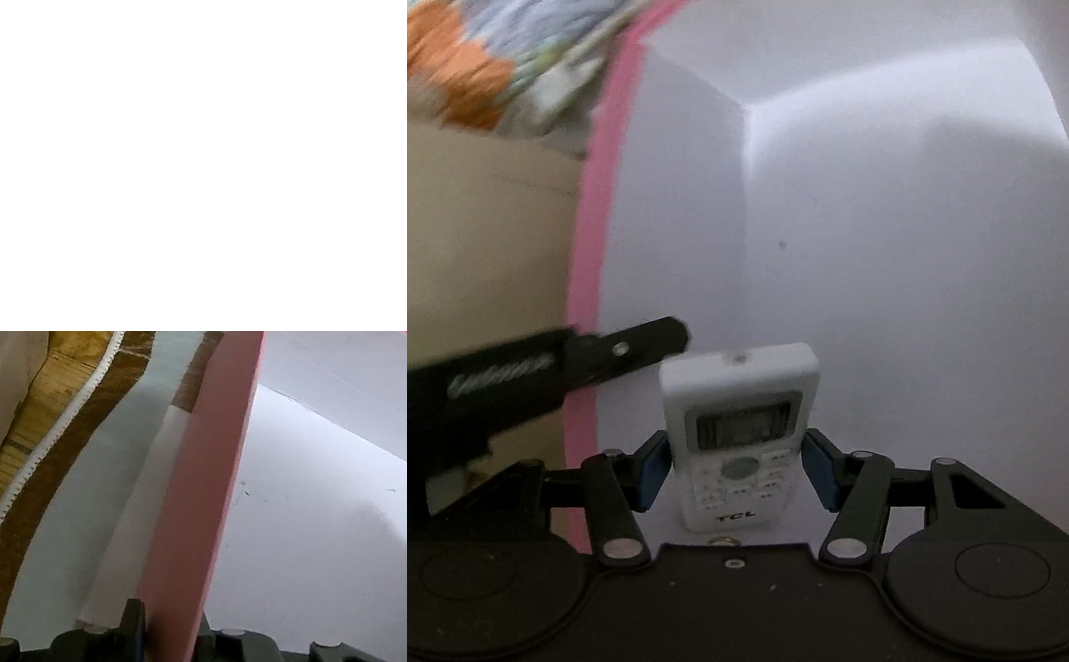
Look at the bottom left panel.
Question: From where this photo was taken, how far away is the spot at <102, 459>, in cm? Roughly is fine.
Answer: 24

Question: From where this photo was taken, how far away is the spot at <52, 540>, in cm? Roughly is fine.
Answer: 21

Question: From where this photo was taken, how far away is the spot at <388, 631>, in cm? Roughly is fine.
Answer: 27

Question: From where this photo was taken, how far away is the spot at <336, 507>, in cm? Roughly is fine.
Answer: 28

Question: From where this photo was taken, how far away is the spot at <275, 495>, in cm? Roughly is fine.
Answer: 26

